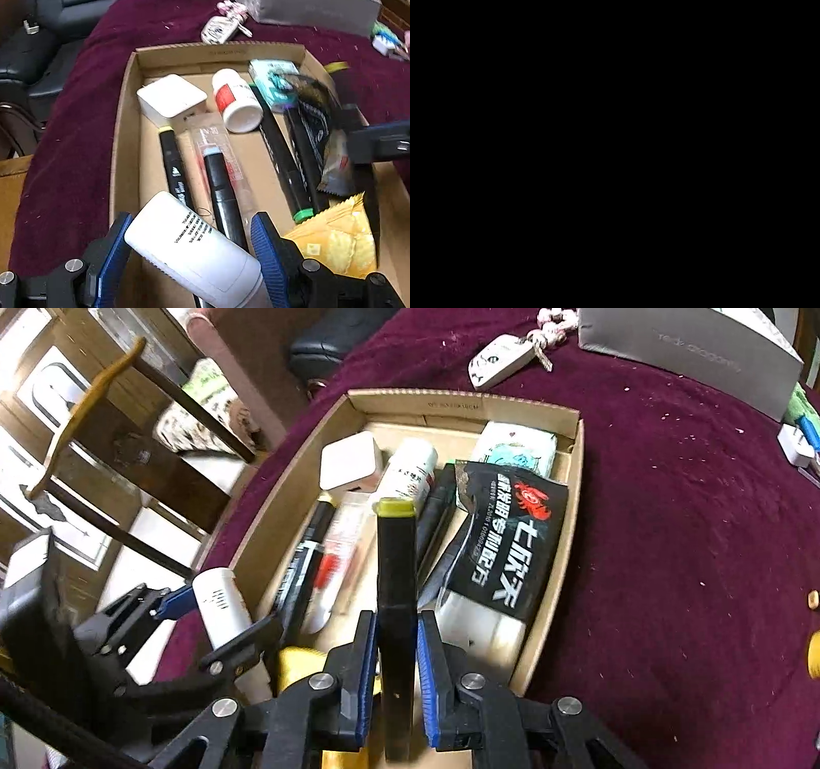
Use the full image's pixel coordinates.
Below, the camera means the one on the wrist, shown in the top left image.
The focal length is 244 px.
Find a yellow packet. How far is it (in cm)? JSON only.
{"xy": [336, 245], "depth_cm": 10.4}
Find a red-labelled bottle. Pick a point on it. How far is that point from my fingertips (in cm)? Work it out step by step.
Where the fingertips would meet: pixel (190, 219), depth ~ 13.1 cm
Red-labelled bottle: pixel (235, 104), depth ~ 18.2 cm
Forward = object depth - fingertip depth = 18.2 - 13.1 = 5.1 cm
Right of the fingertips ~ 3.5 cm
Down from the fingertips ~ -7.4 cm
Straight-line distance = sqrt(forward**2 + right**2 + down**2) = sqrt(5.1**2 + 3.5**2 + (-7.4)**2) = 9.6 cm
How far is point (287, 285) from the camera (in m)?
0.066
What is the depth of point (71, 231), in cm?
14.7
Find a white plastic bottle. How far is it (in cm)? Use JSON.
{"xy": [202, 265], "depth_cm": 8.3}
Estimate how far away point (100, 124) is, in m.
0.208
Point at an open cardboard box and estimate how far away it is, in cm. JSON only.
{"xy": [217, 50], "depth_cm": 24.4}
